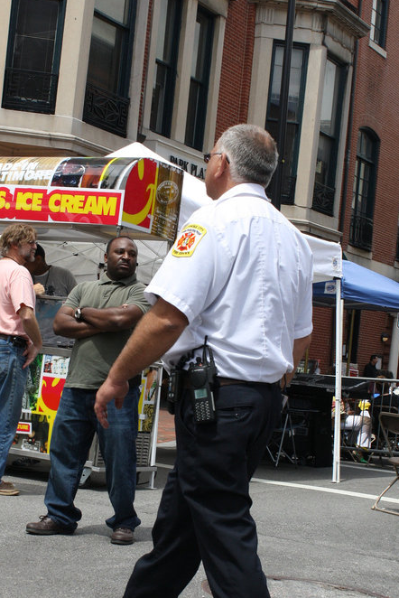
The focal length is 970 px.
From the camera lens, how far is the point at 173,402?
357cm

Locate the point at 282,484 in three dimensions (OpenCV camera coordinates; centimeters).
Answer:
(90, 202, 1049)

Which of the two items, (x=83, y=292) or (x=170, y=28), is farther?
(x=170, y=28)

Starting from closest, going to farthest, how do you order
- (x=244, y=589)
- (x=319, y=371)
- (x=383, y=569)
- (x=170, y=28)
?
(x=244, y=589) < (x=383, y=569) < (x=170, y=28) < (x=319, y=371)

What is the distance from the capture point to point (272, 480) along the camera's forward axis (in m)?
10.8

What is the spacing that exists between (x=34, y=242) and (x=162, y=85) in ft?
36.4

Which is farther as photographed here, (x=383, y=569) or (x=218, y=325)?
(x=383, y=569)

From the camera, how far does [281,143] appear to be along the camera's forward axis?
1557 centimetres

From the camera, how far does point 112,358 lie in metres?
6.33

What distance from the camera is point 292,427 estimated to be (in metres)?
12.6

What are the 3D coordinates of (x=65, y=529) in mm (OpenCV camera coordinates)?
(-854, 1470, 6088)

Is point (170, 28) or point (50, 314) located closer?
point (50, 314)

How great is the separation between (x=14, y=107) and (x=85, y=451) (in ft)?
30.9

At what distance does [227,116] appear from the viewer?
20.2 meters

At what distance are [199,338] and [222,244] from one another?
346 mm

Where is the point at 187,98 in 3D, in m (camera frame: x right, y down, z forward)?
(-0.23, -3.77, 18.52)

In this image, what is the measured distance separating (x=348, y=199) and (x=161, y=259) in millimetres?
13064

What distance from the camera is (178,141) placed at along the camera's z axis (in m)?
18.3

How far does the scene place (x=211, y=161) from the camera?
3.81 meters

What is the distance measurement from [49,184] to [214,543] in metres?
6.17

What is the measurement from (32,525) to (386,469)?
881 centimetres

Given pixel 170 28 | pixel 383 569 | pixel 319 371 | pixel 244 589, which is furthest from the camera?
pixel 319 371

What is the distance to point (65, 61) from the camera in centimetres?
1458
